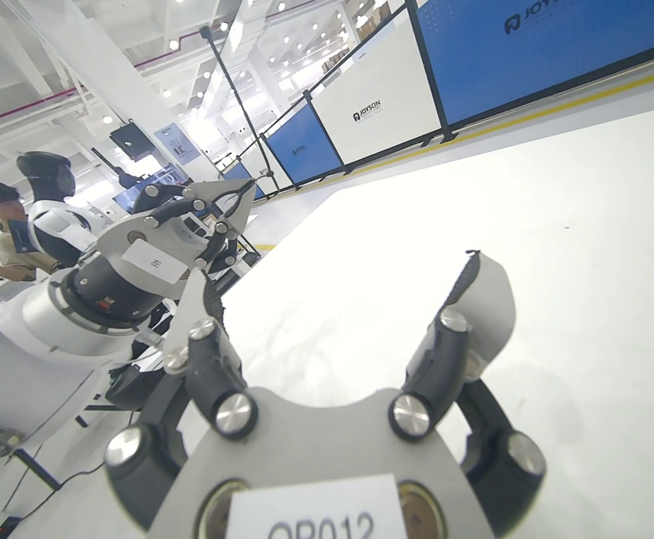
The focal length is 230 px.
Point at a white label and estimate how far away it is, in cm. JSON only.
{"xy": [361, 508], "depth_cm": 4.3}
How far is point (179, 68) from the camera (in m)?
4.04
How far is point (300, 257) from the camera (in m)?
0.49
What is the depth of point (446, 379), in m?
0.07
